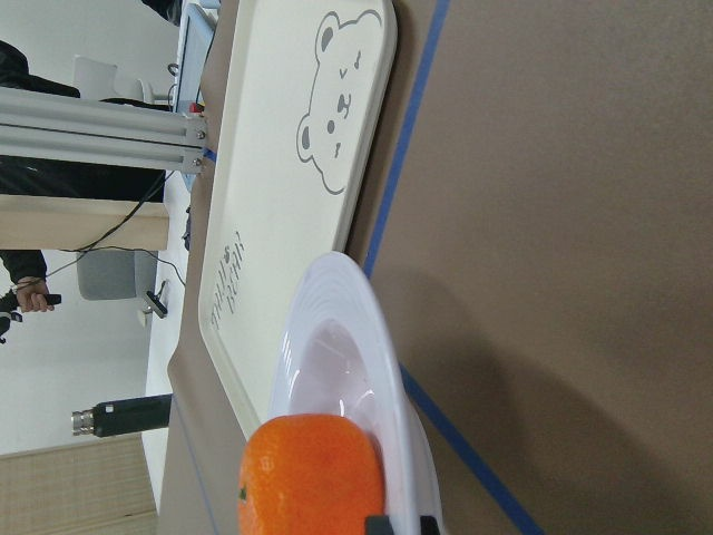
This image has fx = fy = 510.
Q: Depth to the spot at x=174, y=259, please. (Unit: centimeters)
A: 122.6 centimeters
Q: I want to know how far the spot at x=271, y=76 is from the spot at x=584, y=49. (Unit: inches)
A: 12.1 inches
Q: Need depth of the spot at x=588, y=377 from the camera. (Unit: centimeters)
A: 19.1 centimeters
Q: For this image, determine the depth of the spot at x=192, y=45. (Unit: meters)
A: 0.965 meters
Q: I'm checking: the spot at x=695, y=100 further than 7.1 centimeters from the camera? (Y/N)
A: Y
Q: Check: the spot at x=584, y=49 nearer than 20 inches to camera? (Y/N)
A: Y
